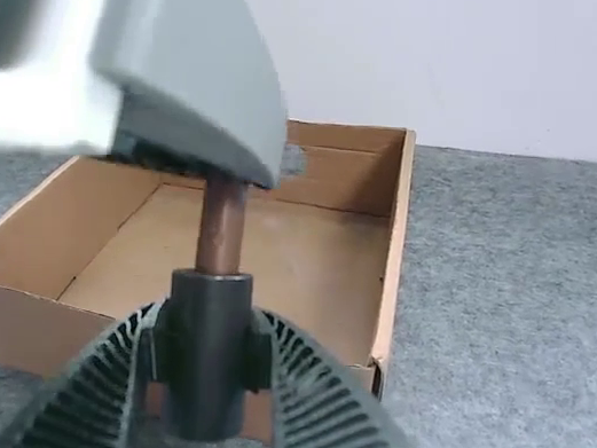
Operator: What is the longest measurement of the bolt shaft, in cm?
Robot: 2.2
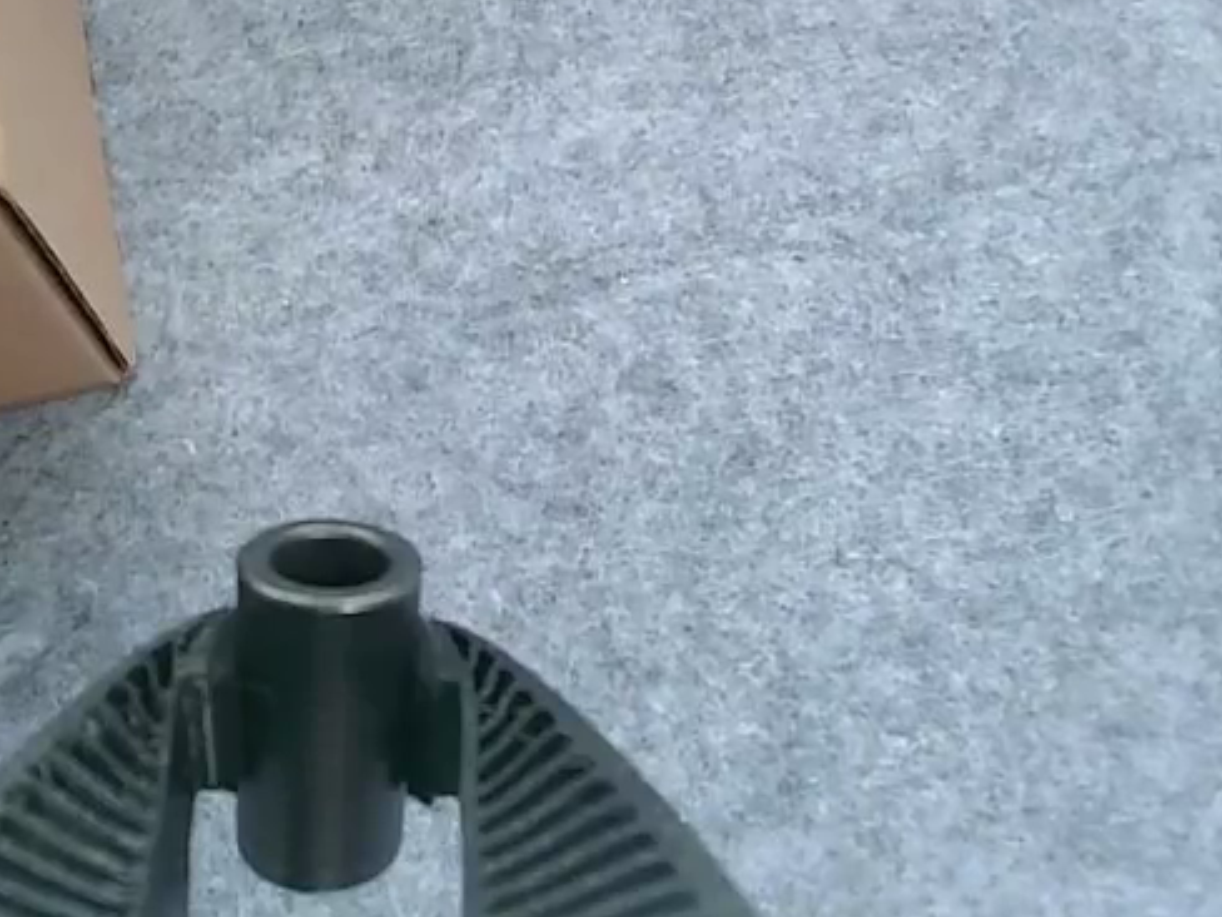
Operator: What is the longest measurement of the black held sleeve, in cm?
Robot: 3.9
